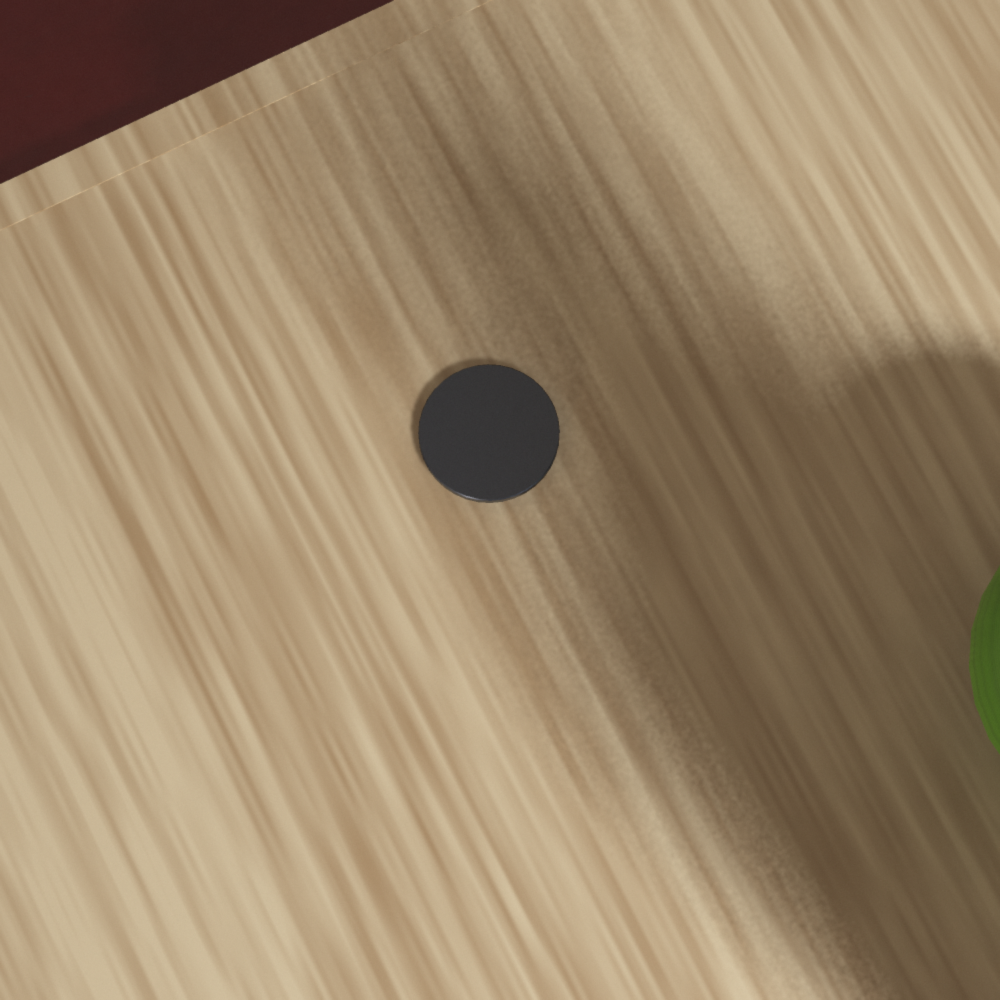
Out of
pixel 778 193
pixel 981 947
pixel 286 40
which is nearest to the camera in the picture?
pixel 981 947

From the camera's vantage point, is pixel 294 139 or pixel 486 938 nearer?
pixel 486 938

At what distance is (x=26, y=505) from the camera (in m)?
0.503

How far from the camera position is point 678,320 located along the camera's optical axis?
1.677ft

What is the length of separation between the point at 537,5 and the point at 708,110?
0.124ft

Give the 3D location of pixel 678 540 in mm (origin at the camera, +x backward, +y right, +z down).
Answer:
(-501, 32, 7)

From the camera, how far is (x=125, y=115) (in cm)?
131.1

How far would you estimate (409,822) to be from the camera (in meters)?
0.489

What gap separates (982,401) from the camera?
50.8cm

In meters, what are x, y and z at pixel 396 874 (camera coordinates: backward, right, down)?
(-0.487, -0.018, 0.065)

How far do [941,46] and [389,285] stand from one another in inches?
4.42

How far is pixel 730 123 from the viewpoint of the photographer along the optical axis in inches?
20.49

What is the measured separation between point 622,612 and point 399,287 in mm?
72

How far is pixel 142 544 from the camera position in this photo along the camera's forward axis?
1.644ft

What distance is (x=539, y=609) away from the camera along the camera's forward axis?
49.8 cm

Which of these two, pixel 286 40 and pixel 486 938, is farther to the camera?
pixel 286 40

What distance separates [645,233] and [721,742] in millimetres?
95
